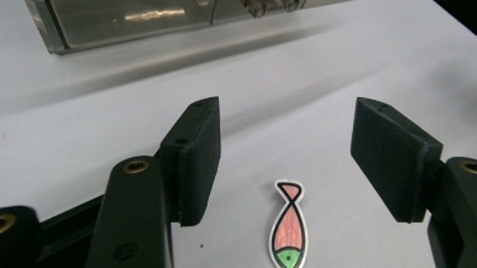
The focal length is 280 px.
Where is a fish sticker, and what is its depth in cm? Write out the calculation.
Position in the image: (287, 243)
Opposite edges: (274, 222), (305, 226)
Size in pixels = sqrt((305 - 274)^2 + (226 - 222)^2) = 31 px
Real size: about 2.0 cm
Distance = focal length * real size / size in pixels = 280 * 2.0 / 31 = 18.1 cm
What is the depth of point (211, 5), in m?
0.146
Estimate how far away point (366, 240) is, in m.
0.189
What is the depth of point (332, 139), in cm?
22.8
